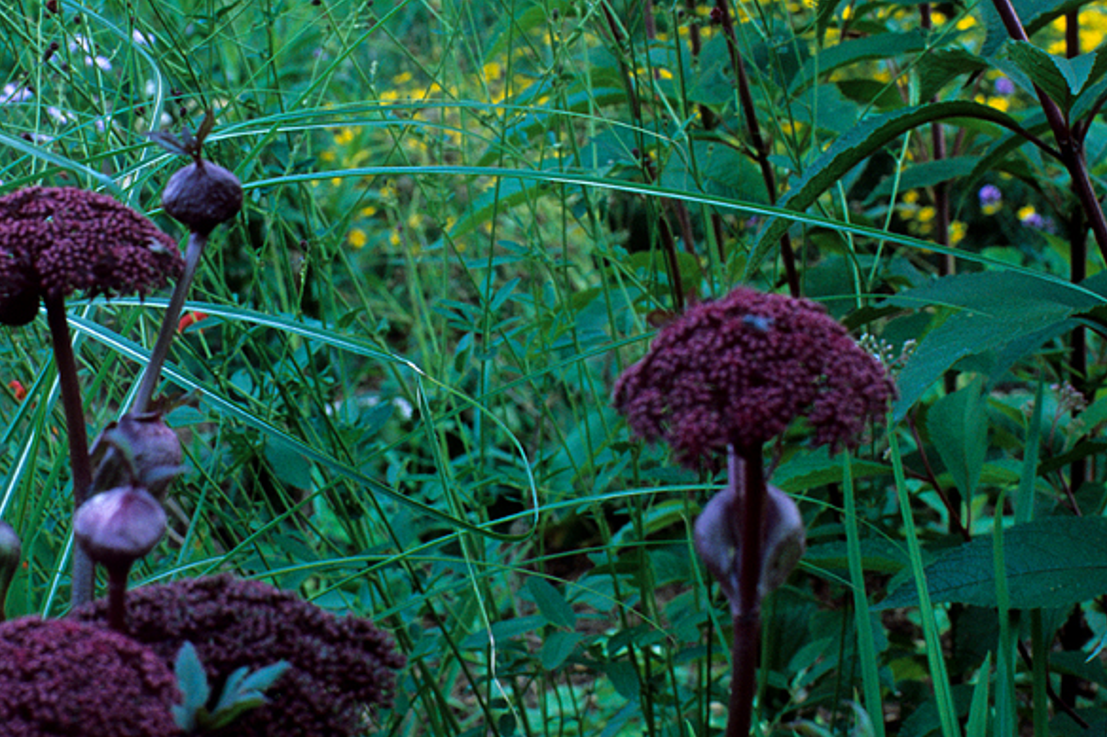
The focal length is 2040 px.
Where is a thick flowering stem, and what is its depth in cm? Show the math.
Location: (71, 400)
Edge pixels: (54, 294), (82, 504)
Size in the image = √((82 − 54)² + (504 − 294)²) = 212 px
Actual size ≈ 7.7 cm
Distance from the camera = focal length × actual size / size in the image = 2040 × 7.7 / 212 = 74.1 cm
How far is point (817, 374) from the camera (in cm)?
66.5
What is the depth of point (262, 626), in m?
0.704
